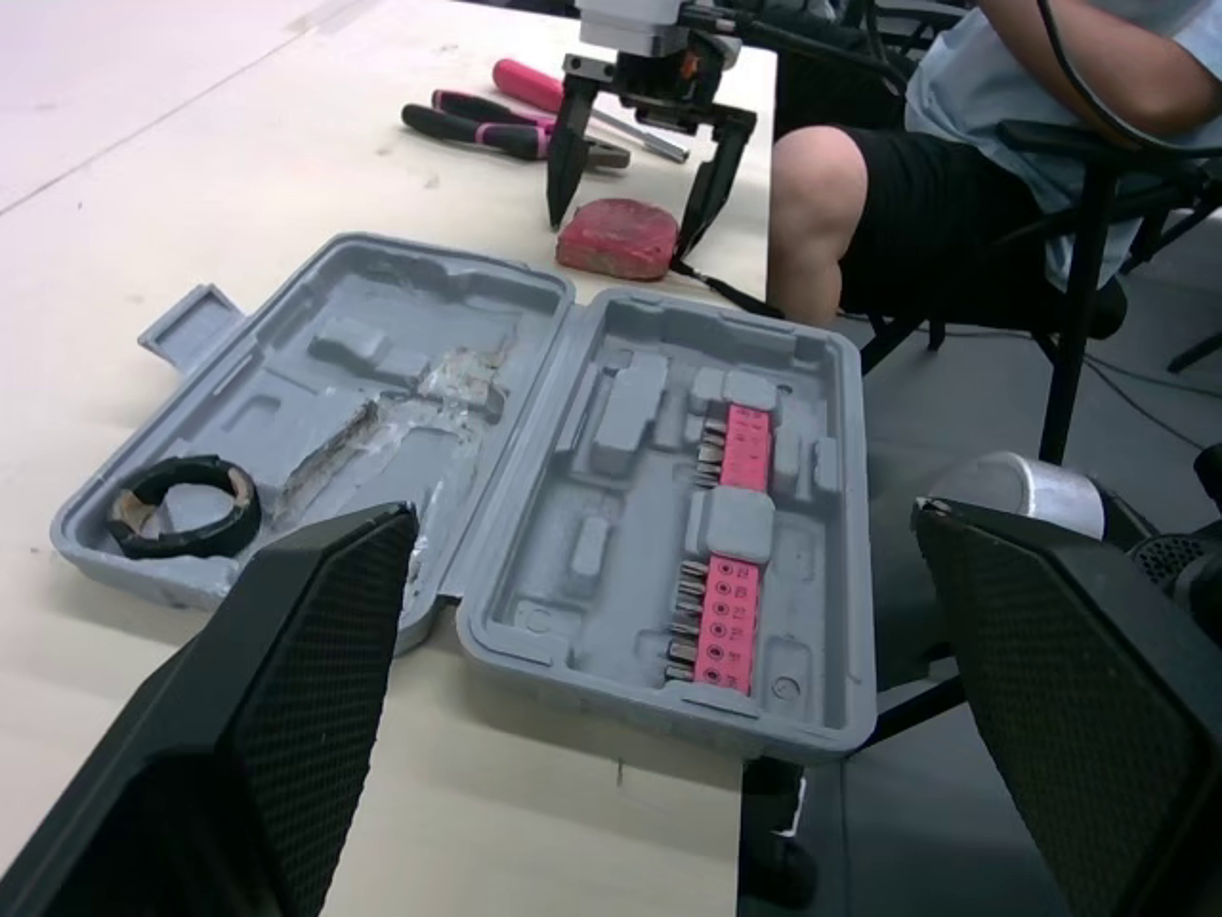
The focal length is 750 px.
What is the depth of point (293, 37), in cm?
60.6
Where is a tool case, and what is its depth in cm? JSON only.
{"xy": [440, 381], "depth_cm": 30.5}
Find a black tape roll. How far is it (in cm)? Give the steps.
Pixel: (218, 539)
Opposite edges: (109, 508), (258, 505)
Apparent size = √((258 - 109)² + (508 - 505)²) = 149 px
Actual size ≈ 4.4 cm
Distance = focal length × actual size / apparent size = 750 × 4.4 / 149 = 22.1 cm
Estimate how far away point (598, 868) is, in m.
0.188
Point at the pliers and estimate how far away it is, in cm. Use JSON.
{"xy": [464, 119], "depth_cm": 48.8}
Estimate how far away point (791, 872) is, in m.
0.807
